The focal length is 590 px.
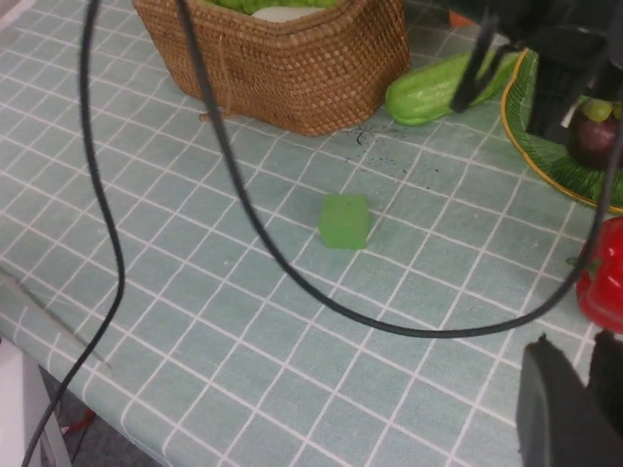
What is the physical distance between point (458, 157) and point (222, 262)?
236 millimetres

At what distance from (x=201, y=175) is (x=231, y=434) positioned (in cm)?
27.4

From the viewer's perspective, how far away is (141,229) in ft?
1.937

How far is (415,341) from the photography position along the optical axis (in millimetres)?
448

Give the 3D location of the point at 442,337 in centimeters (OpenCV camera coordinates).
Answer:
(9.9, 7.9, 43.8)

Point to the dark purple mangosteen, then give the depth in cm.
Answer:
[588,146], 44.8 cm

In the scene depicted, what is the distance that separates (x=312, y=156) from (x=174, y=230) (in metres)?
0.152

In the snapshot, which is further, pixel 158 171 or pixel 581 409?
pixel 158 171

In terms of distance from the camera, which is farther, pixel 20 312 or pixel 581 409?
pixel 20 312

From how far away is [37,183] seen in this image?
0.673m

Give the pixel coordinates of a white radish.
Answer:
[283, 12]

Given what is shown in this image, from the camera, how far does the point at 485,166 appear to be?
0.524 m

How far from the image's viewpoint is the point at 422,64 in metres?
0.619

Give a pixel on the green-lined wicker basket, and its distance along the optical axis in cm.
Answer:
(293, 72), 52.4 cm

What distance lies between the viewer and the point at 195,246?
0.560 m

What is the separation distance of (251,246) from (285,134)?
0.451 feet

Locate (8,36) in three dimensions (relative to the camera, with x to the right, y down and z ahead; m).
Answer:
(-0.436, -0.284, 0.885)

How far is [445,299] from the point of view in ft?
1.512

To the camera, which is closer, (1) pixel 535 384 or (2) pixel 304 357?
(1) pixel 535 384

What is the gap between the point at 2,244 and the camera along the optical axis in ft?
2.067
